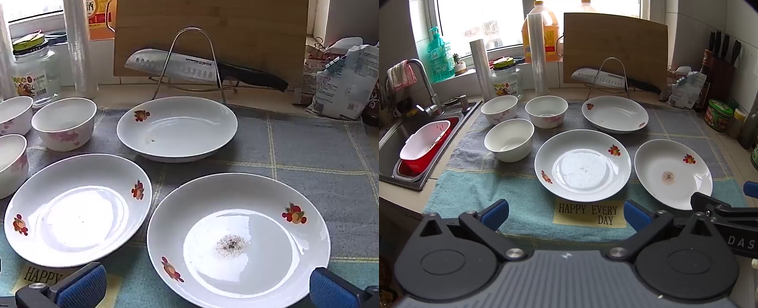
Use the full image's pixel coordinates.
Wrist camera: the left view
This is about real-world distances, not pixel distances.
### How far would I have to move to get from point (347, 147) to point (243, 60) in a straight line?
~9 inches

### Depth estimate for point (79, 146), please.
~19 inches

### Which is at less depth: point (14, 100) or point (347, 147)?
point (347, 147)

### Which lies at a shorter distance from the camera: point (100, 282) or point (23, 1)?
point (100, 282)

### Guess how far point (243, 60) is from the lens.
~22 inches

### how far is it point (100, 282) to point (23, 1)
~37 inches

